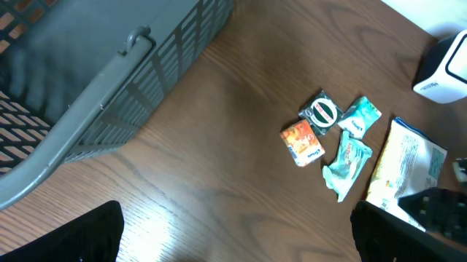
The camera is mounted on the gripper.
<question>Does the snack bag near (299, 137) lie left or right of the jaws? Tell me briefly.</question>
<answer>To center on the snack bag near (299, 137), the arm must translate right.</answer>
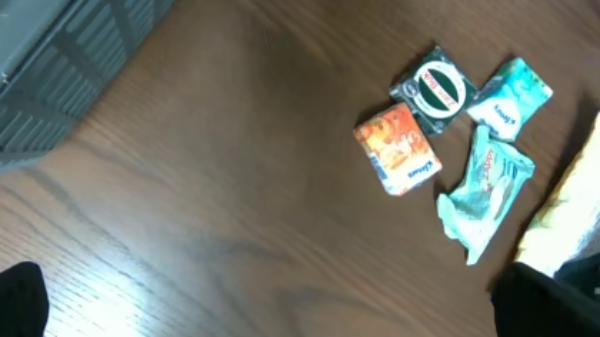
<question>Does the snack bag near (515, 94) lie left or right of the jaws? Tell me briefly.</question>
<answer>To center on the snack bag near (515, 94), the arm must translate right.</answer>
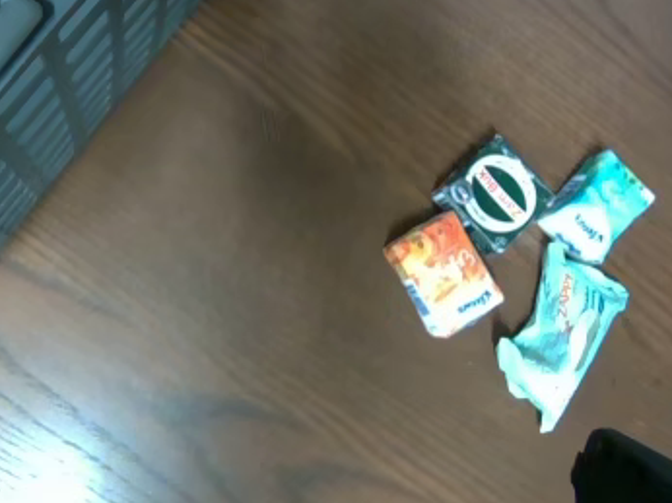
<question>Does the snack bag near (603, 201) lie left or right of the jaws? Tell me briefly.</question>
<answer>To center on the snack bag near (603, 201), the arm must translate right.</answer>
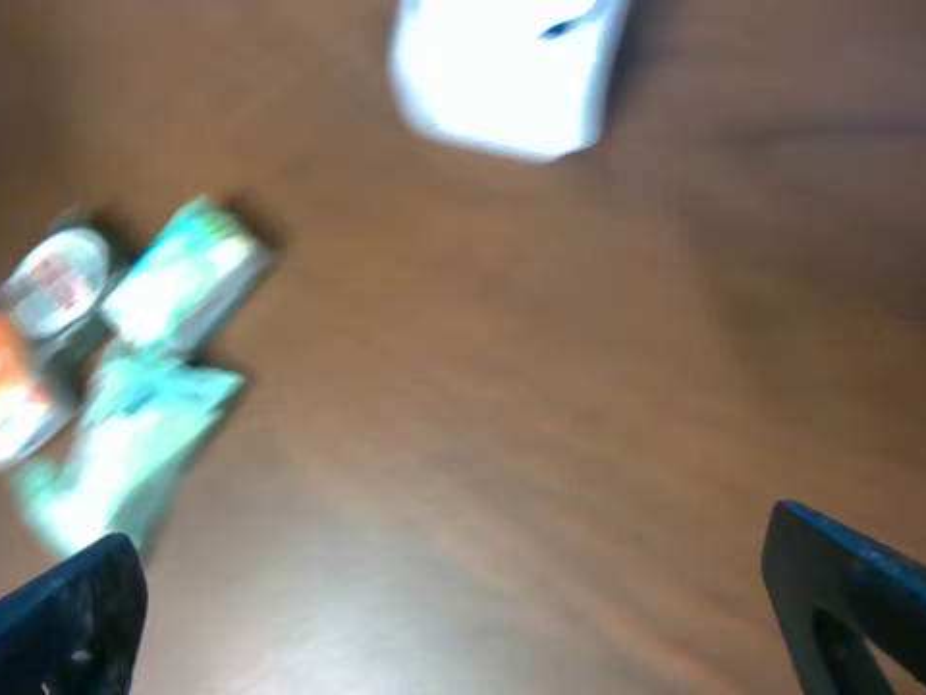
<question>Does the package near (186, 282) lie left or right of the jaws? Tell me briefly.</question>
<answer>To center on the package near (186, 282), the arm must translate left.</answer>
